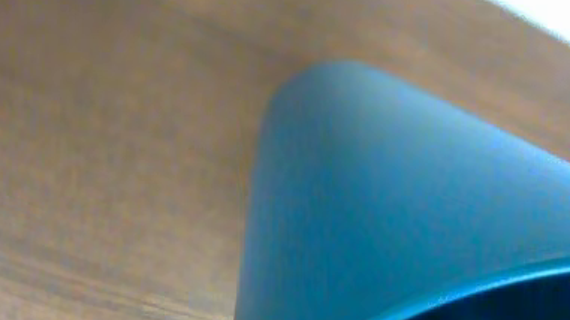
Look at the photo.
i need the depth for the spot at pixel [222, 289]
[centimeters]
About 42.3 cm
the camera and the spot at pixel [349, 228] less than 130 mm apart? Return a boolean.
True
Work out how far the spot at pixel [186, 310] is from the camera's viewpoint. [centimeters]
About 41.2 cm
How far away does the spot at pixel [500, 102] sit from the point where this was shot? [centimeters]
About 52.5 cm
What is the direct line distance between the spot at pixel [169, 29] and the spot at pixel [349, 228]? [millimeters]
About 373 mm
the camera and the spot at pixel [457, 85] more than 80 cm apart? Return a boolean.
False
